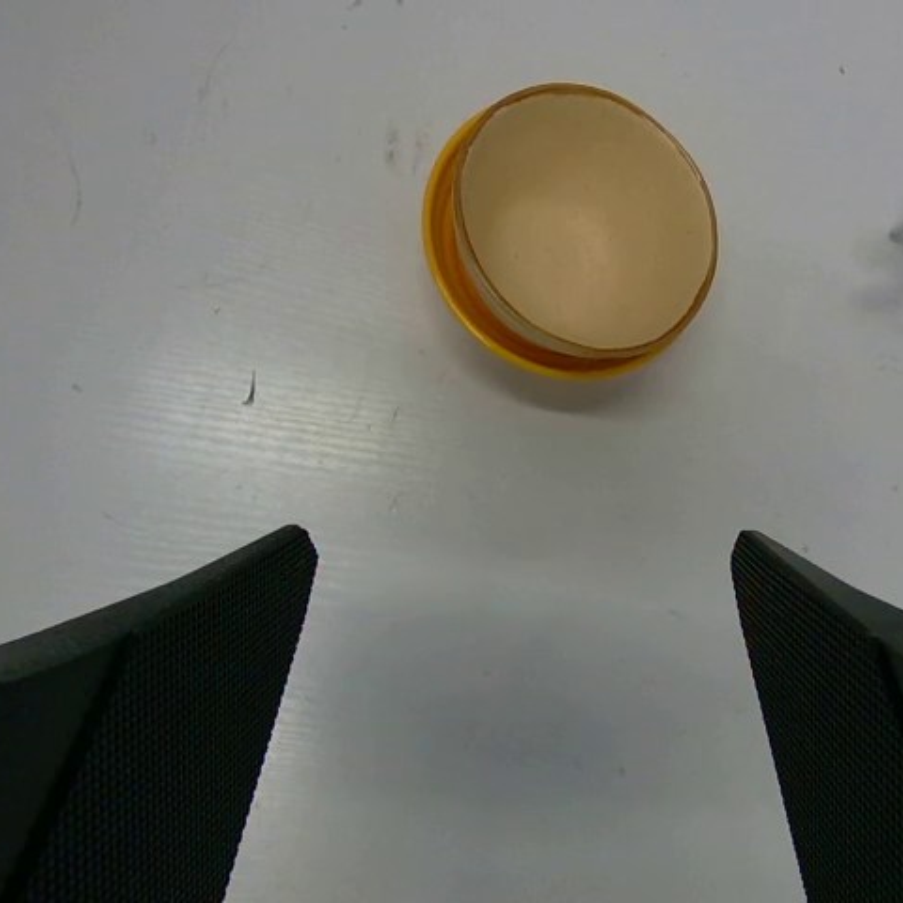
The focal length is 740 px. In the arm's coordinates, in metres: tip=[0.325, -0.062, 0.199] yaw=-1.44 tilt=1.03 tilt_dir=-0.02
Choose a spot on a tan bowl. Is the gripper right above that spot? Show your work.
Tan bowl: at (582, 211)
Spot straight below the gripper: (433, 547)
Error right in the image: about 0.060 m
Error up in the image: about 0.156 m
Image right, in the arm's axes = (cos(yaw), sin(yaw)) = (cos(-1.44), sin(-1.44)) = (0.130, -0.991)
Image up, in the arm's axes = (-sin(yaw), cos(yaw)) = (0.991, 0.130)
Move = error right * image right + error up * image up = 0.060 * (0.130, -0.991) + 0.156 * (0.991, 0.130) = (0.162, -0.039) m
New position = tip + move = (0.325, -0.062) + (0.162, -0.039) = (0.487, -0.101) m
Length of the move = sqrt(0.162^2 + (-0.039)^2) = 0.167 m
Lined up (within 0.02 m)? 0.167 >= 0.02, so no
